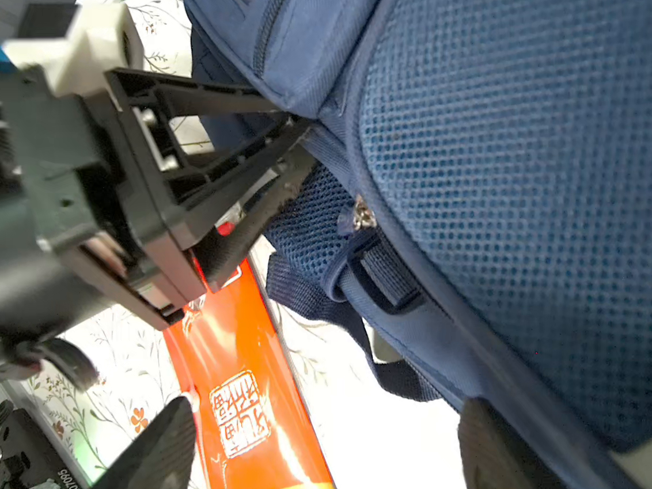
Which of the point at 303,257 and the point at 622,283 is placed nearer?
the point at 622,283

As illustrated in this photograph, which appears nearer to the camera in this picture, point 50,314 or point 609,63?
point 609,63

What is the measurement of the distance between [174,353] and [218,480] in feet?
0.249

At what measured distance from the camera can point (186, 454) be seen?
86mm

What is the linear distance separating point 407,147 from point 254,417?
187mm

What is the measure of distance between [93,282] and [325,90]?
3.74 inches

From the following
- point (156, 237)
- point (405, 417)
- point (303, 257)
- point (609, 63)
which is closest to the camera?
point (609, 63)

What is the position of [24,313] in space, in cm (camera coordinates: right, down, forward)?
(-9.6, 2.0, 12.8)

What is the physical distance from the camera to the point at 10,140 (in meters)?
0.114

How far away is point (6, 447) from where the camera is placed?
33.9 centimetres

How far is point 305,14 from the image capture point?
133mm

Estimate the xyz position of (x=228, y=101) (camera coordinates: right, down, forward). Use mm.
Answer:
(-40, -56, 157)

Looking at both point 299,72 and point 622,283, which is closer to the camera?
point 622,283

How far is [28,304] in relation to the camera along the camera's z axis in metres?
0.128

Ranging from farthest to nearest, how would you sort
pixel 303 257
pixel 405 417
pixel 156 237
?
pixel 405 417, pixel 303 257, pixel 156 237

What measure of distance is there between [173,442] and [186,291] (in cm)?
7.3

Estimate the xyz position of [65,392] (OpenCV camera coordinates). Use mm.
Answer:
(-206, 107, 325)

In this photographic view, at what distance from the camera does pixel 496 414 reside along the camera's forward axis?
0.294ft

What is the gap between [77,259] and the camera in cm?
11.3

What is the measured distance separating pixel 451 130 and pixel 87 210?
0.101 m

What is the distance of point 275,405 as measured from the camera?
0.754 feet

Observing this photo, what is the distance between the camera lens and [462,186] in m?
0.095

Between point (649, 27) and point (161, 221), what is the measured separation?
131 millimetres
